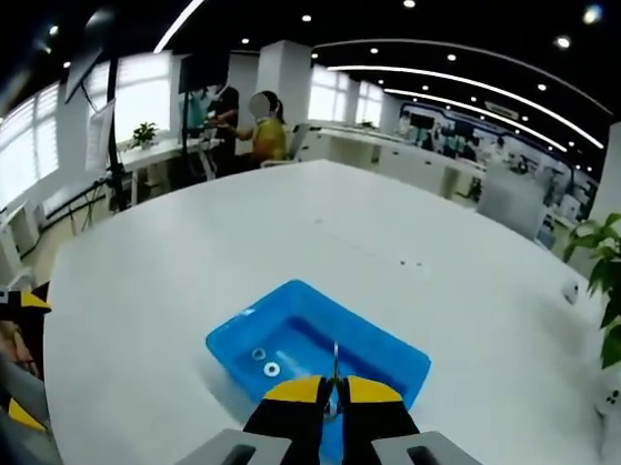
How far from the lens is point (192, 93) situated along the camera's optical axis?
1.333m

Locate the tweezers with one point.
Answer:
(334, 362)

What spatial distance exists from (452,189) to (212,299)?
3145mm

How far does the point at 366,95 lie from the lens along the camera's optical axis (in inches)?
201.99

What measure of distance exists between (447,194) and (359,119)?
12.588ft

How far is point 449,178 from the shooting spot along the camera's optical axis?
231.8cm

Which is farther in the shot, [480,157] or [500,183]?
[480,157]

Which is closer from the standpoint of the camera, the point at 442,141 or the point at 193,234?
the point at 193,234

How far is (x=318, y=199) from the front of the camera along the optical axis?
2.062ft

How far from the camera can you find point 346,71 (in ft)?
15.544

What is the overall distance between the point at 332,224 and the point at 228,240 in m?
0.217

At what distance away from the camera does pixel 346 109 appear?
522.2 cm

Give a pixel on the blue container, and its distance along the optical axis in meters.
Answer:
(252, 317), 0.215 meters

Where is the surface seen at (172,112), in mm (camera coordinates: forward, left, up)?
(3360, 2541, 2267)

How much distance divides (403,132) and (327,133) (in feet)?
9.581

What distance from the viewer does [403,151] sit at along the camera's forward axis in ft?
7.619

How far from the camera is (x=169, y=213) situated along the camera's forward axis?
0.522m

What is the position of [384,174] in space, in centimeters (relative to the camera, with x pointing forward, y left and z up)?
(257.1, -84.3, 68.6)

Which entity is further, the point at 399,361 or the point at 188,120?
the point at 188,120
